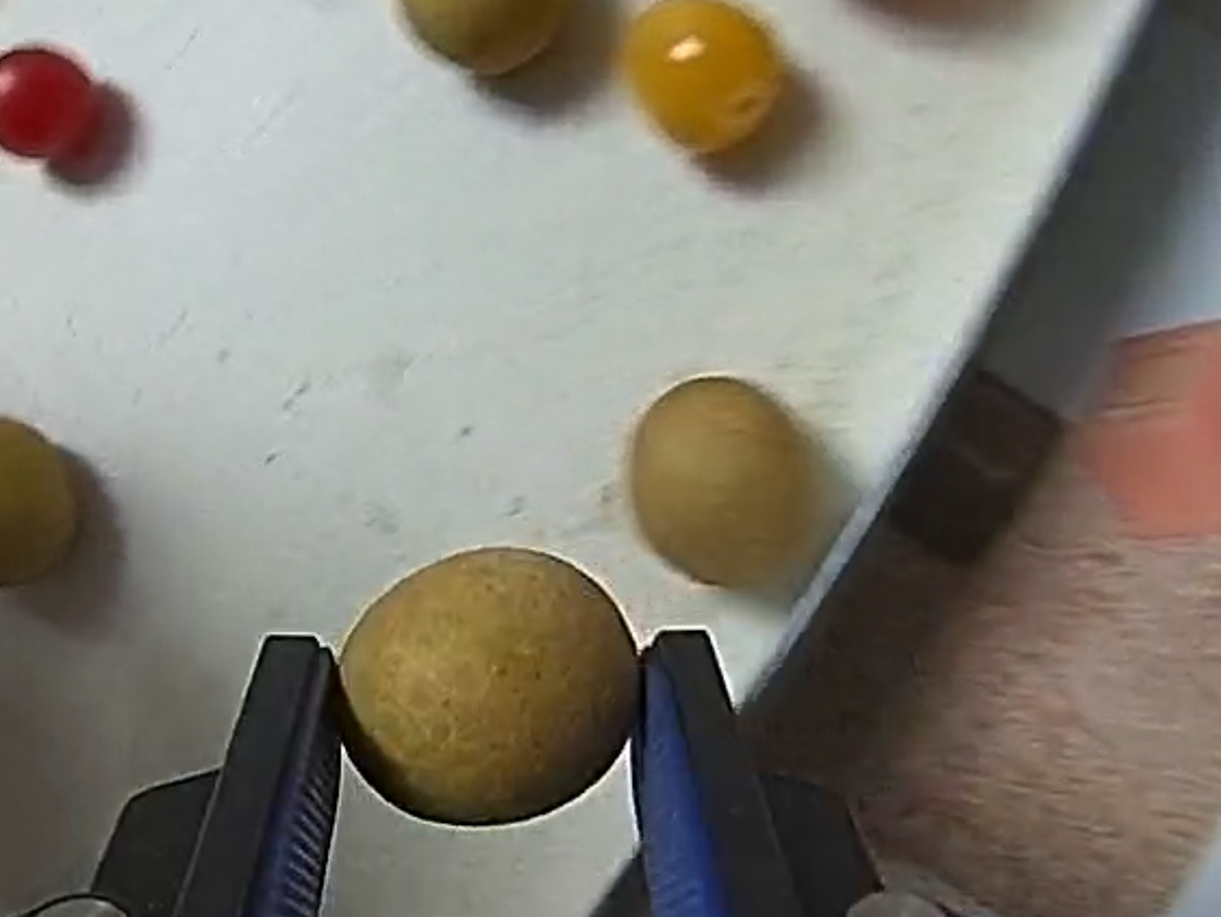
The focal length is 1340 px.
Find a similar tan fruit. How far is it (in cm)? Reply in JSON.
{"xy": [724, 481], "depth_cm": 16.3}
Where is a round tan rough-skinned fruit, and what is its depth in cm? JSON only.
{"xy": [492, 687], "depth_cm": 10.8}
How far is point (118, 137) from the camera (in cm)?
22.6
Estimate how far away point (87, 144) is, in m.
0.228
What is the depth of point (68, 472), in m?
0.218
